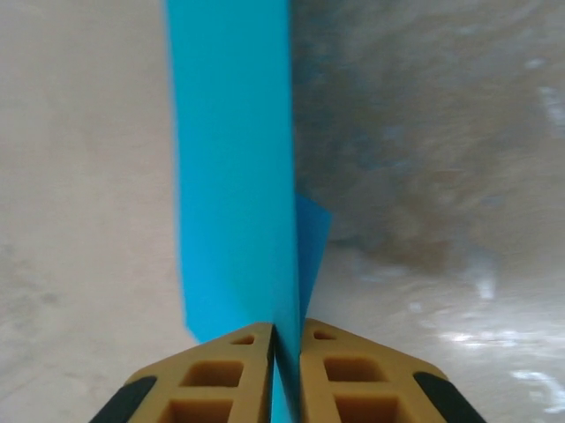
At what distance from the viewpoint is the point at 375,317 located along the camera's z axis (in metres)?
0.119

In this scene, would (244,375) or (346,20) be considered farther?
(346,20)

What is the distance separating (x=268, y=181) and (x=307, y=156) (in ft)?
0.054

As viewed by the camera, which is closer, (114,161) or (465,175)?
(465,175)

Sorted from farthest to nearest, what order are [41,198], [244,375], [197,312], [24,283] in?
[24,283] → [41,198] → [197,312] → [244,375]

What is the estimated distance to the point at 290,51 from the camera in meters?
0.108

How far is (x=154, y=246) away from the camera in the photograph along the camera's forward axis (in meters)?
0.169

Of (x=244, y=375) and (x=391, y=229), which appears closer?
(x=244, y=375)

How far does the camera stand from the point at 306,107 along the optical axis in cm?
11.1

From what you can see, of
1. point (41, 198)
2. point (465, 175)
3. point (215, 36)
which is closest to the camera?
point (465, 175)

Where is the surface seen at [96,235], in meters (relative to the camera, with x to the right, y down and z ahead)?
(-0.102, 0.015, 0.192)

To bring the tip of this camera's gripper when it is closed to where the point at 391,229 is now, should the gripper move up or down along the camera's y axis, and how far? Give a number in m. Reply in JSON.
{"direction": "up", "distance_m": 0.028}

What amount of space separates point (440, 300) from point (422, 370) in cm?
4.8

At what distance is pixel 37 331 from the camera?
0.274 meters

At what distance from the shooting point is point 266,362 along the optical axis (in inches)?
2.72

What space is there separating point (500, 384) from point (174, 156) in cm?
14.2

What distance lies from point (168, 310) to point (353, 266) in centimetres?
10.7

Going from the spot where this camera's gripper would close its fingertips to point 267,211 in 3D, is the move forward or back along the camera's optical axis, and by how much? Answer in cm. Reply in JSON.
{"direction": "forward", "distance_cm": 3.1}

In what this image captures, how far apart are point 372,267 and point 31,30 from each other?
20.1 centimetres

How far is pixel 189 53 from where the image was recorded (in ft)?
0.417

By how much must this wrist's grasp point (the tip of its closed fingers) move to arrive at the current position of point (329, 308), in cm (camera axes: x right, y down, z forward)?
(1.8, 0.3, 3.3)

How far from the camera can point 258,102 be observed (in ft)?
0.382

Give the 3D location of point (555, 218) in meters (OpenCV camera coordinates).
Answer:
(0.070, 0.002, 0.086)

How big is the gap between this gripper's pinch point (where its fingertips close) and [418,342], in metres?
0.050

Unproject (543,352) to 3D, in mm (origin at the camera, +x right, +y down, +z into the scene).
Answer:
(74, 40, 95)

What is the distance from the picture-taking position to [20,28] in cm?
17.7
